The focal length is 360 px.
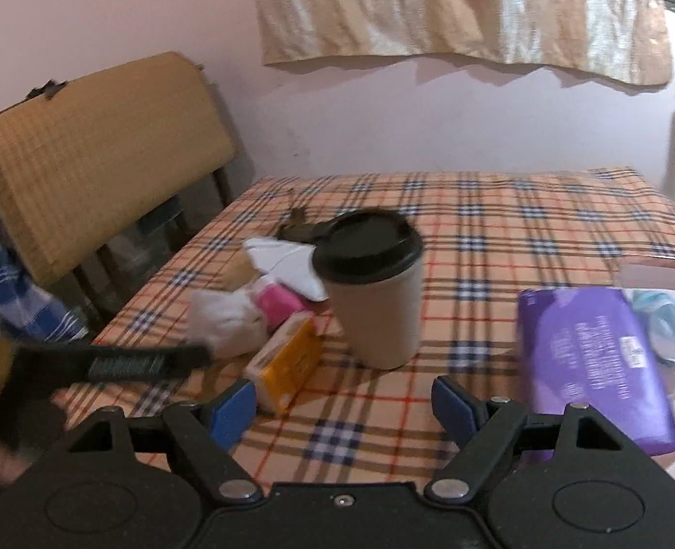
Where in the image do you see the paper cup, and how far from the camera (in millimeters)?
(373,290), 246 millimeters

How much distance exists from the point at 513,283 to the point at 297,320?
0.239 metres

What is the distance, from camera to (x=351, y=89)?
1044 mm

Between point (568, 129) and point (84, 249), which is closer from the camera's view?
point (84, 249)

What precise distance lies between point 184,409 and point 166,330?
0.371 metres

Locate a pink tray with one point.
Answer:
(672,271)

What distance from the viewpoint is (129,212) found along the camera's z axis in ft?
2.725

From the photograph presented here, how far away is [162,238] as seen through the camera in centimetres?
160.3

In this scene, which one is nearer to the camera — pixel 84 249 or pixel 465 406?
pixel 465 406

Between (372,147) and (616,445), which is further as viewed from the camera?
(372,147)

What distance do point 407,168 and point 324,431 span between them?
101.7 centimetres

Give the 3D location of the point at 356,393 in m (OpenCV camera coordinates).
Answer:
(0.015, 0.100, 0.295)

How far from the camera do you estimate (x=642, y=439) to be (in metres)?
0.127

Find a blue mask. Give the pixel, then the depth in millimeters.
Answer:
(657, 316), 202 millimeters

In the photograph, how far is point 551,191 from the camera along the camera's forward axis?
0.533 metres

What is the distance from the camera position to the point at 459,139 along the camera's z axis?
1.025 m

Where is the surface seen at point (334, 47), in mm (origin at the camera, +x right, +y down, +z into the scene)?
(-12, -676, 930)

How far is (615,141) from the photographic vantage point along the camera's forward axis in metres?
0.825

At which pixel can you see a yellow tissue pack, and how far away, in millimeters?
[288, 365], 287 millimeters

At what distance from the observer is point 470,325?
1.084ft

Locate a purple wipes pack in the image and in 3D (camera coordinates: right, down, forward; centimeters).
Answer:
[589,354], at (15.7, 4.8, 18.4)

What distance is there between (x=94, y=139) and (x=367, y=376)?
876 mm
